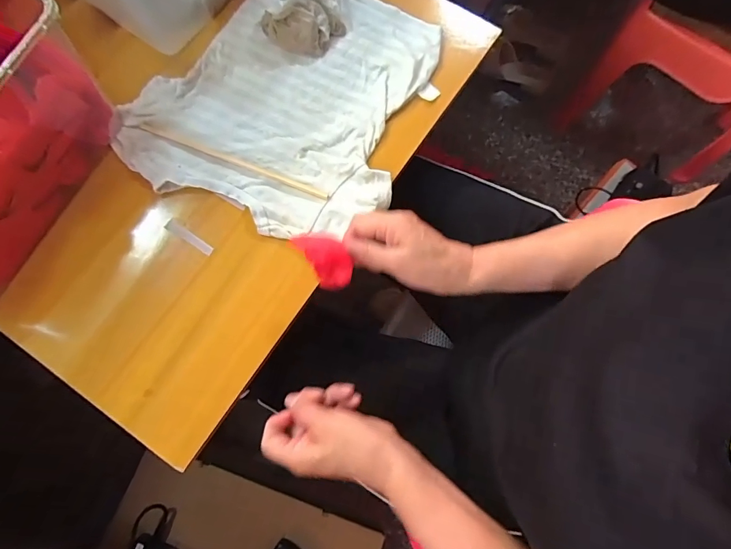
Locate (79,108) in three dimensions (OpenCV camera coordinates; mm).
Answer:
(-276, -160, 399)

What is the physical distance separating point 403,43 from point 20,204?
44.1 cm

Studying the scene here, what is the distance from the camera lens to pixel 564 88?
1.037 metres

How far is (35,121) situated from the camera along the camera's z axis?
0.372 metres

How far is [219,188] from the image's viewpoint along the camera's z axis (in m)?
0.450

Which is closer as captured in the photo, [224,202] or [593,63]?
[224,202]

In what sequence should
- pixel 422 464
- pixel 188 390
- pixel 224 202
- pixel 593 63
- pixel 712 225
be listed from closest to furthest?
pixel 712 225, pixel 422 464, pixel 188 390, pixel 224 202, pixel 593 63

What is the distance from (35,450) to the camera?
0.680 m

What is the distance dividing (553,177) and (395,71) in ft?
2.162

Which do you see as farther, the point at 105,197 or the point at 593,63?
the point at 593,63

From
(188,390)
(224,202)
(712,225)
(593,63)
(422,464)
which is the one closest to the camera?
(712,225)

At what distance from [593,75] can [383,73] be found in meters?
0.805

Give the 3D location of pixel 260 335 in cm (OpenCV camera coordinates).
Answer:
(-10.5, 6.1, 41.2)

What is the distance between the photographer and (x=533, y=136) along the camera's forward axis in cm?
102.4

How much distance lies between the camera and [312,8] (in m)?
0.473

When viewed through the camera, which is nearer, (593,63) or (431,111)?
(431,111)

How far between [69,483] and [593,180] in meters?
1.223

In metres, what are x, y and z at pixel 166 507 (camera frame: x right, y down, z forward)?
(-0.316, 0.369, 0.657)

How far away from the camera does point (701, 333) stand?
20.2cm

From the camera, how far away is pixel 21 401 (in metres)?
0.698

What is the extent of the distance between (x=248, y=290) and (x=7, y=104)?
0.253 meters

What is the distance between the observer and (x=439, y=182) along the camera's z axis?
55.0cm

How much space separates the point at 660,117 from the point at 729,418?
42.95 inches
